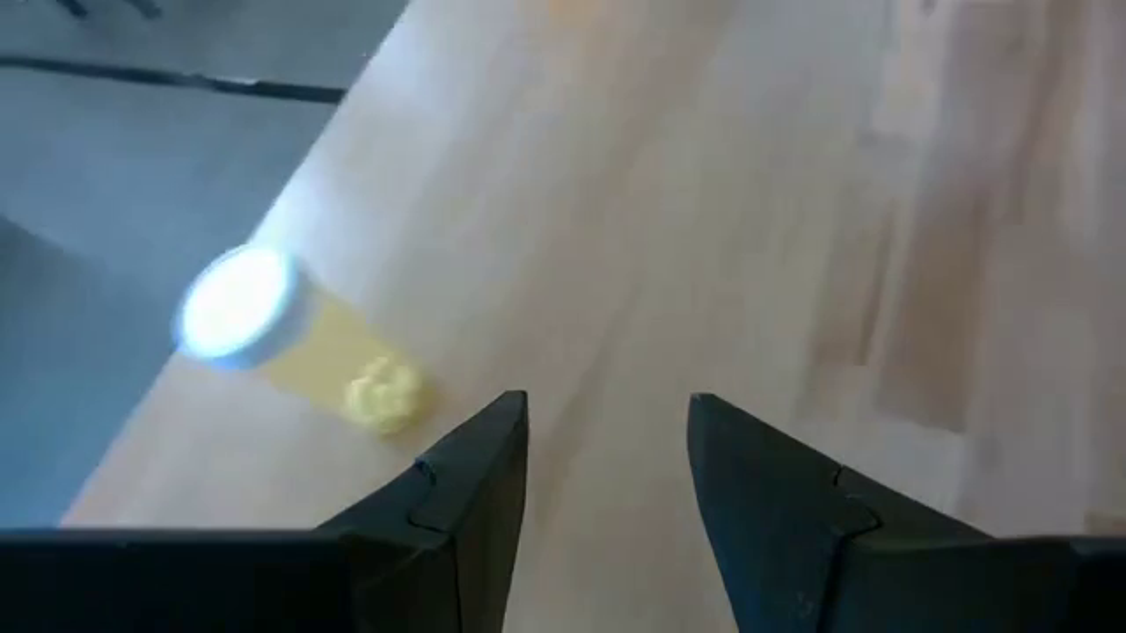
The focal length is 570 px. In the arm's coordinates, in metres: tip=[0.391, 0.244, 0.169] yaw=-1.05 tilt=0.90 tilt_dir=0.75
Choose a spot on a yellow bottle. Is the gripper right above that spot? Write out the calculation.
Yellow bottle: at (282, 343)
Going straight down, the gripper lands at: (649, 469)
Gap right in the image ≈ -0.063 m
Gap up in the image ≈ 0.014 m
Image right, in the arm's axes = (cos(yaw), sin(yaw)) = (cos(-1.05), sin(-1.05)) = (0.498, -0.867)
Image up, in the arm's axes = (-sin(yaw), cos(yaw)) = (0.867, 0.498)
Move = gap right × image right + gap up × image up = -0.063 × (0.498, -0.867) + 0.014 × (0.867, 0.498) = (-0.019, 0.062) m
New position = tip + move = (0.391, 0.244) + (-0.019, 0.062) = (0.372, 0.306) m
Length of the move = √((-0.019)² + 0.062²) = 0.065 m
Lined up (within 0.02 m)? 0.065 ≥ 0.02, so no
